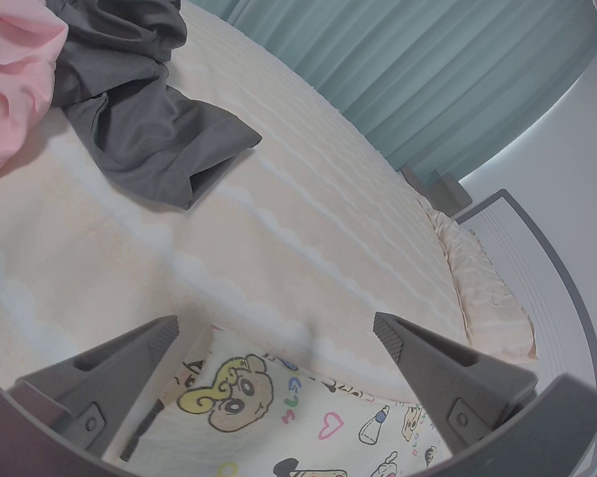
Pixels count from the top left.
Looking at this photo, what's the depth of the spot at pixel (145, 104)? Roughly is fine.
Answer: 12 centimetres
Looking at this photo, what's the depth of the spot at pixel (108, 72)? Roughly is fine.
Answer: 9 centimetres
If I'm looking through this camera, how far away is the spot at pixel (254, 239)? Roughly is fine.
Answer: 16 centimetres
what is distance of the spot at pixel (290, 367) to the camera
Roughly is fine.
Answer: 12 centimetres
